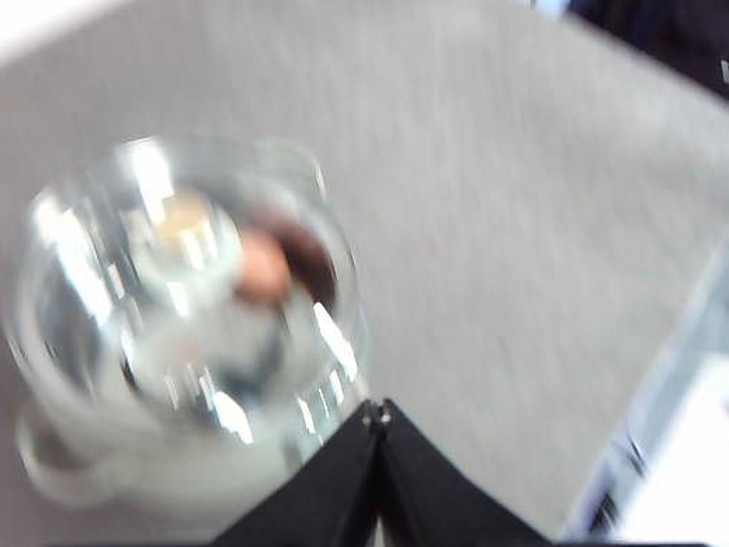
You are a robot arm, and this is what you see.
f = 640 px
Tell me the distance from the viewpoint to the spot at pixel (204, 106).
75 cm

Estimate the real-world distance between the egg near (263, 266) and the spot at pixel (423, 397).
18 cm

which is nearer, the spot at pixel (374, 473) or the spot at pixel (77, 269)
the spot at pixel (374, 473)

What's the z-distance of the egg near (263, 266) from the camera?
53 cm

